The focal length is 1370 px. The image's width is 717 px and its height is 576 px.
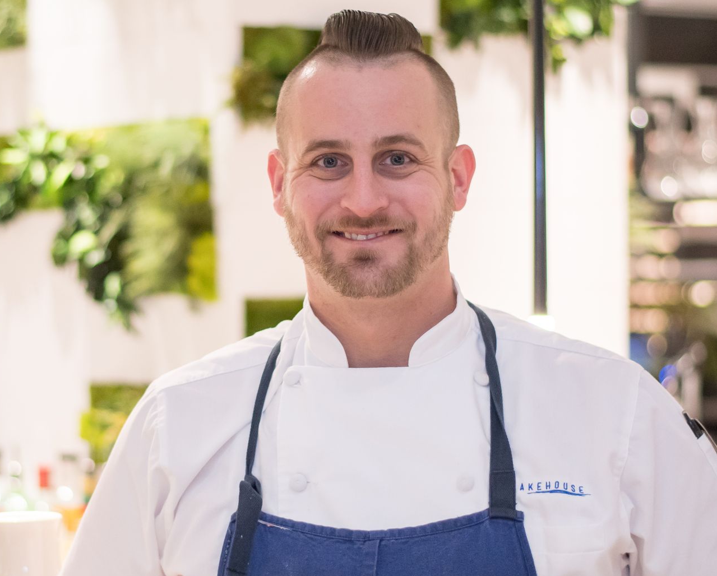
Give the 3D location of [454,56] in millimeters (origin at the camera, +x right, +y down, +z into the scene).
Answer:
(210, -504, 2998)

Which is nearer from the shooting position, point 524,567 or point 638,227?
point 524,567

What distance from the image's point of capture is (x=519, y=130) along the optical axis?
3.07 metres

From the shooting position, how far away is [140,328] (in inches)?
117

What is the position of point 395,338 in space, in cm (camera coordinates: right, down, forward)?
(4, 6, 166)

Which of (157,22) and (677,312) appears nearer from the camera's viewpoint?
(157,22)

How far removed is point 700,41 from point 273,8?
20.1 ft

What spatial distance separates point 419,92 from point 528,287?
150cm

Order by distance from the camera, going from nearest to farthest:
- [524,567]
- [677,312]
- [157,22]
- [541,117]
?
[524,567] → [541,117] → [157,22] → [677,312]

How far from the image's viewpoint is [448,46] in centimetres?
298

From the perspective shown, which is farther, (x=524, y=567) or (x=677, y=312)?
(x=677, y=312)

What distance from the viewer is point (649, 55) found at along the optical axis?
26.9 ft

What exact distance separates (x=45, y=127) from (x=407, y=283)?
1733 mm

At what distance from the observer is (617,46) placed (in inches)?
126

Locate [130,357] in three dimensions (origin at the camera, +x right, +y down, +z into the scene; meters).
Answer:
(-0.50, 0.15, 2.99)

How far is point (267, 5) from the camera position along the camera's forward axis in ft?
9.23

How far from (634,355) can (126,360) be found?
3.59 metres

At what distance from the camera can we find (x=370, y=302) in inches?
64.1

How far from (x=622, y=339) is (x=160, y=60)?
4.04 feet

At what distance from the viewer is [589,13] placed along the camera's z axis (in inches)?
122

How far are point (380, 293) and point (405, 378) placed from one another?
0.38 feet

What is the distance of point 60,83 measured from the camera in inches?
122

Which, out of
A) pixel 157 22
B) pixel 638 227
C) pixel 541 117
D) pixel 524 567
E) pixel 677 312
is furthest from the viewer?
pixel 677 312
